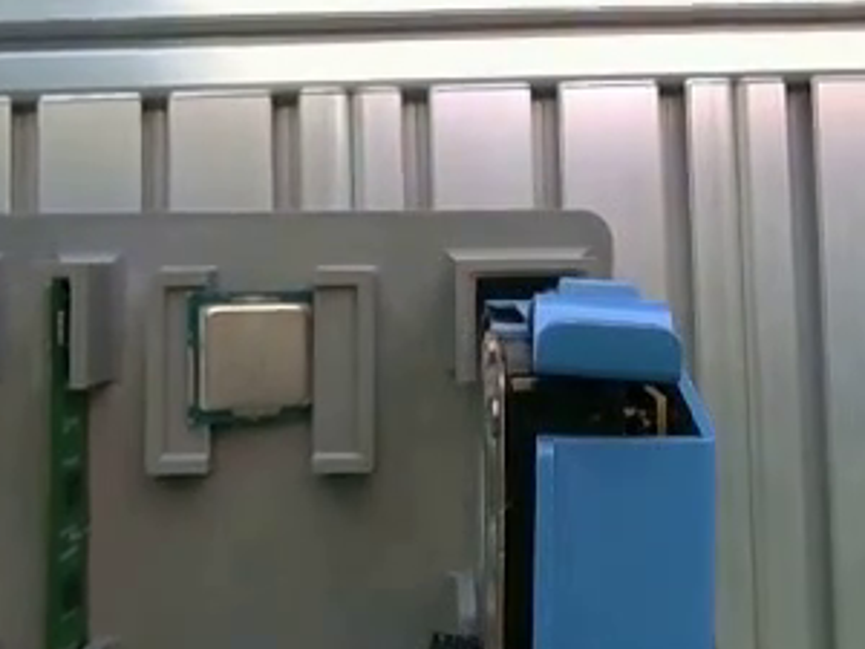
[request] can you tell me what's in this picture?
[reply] a grey holder with a square processor chip and a green circuit board stick in it, next to a blue part with dark electronics inside, all in front of a ridged silver metal surface.
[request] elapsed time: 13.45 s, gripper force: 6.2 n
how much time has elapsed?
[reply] 13.45 s have elapsed.
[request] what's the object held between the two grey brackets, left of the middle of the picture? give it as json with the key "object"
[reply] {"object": "computer processor chip"}
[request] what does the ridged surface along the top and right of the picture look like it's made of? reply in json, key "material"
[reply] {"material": "metal"}
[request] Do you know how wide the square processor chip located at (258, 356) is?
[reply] 3.3 centimeters
